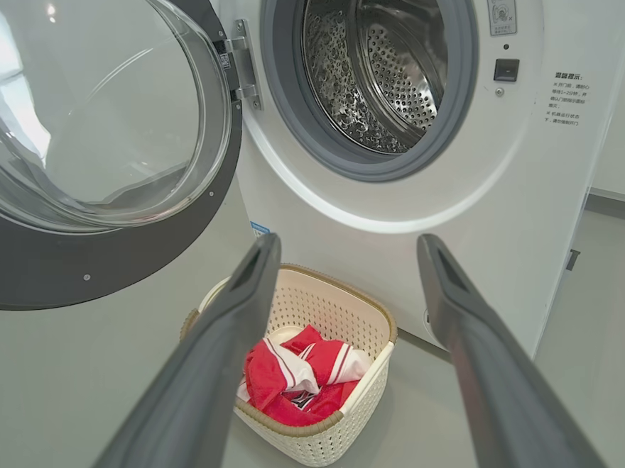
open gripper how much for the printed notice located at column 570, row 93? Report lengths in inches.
1.2
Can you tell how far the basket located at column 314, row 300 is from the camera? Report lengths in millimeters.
595
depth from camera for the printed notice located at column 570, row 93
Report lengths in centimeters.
29.9
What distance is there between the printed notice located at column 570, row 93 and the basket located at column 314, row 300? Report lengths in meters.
0.443
